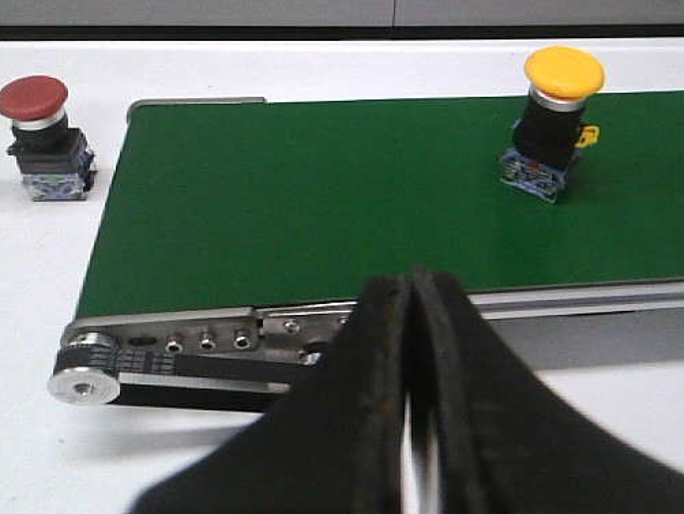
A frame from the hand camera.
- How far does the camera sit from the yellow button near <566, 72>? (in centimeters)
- 32.2 centimeters
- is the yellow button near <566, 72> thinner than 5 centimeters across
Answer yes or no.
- Yes
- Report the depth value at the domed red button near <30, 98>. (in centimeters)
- 38.8 centimeters
